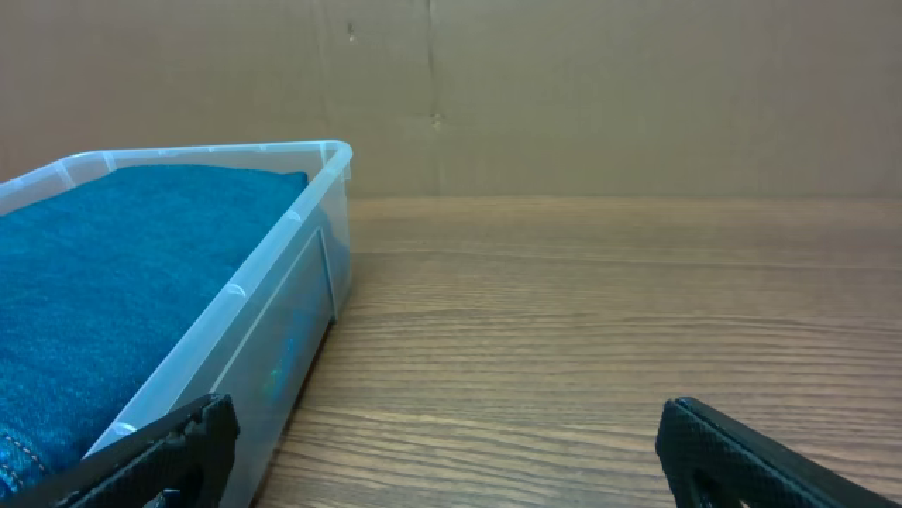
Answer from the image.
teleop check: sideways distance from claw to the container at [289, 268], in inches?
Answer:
3.9 inches to the left.
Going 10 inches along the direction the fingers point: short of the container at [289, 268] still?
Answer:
No.
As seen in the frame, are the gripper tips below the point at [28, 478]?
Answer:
No.
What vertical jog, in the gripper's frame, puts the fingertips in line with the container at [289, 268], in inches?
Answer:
2.2 inches down.
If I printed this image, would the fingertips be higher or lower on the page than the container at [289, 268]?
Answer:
Lower.
